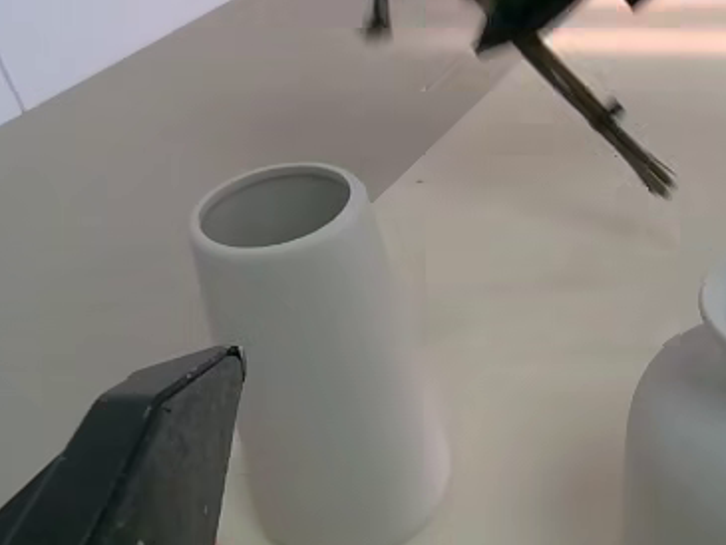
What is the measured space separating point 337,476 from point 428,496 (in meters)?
0.046

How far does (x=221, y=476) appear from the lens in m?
0.093

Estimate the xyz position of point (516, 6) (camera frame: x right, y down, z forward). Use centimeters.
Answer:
(6.8, -11.7, 34.5)

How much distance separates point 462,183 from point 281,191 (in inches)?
9.95

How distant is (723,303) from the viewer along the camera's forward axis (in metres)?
0.181

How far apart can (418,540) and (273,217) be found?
13.5 centimetres

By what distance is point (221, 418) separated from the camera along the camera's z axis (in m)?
0.094

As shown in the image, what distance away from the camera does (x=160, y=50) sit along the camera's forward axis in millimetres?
809

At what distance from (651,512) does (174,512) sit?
0.158 meters

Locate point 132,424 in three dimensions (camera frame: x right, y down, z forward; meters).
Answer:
(-0.021, 0.014, 0.074)

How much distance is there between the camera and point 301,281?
231mm

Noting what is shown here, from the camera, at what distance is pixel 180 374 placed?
8.5 cm

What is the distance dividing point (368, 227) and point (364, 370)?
0.156 ft

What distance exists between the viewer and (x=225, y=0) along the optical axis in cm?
90.2

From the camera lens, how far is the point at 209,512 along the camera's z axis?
8.8 centimetres

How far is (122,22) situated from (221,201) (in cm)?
62.2

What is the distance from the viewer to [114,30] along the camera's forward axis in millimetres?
798

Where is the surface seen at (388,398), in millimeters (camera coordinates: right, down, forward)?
(9, 43, 265)
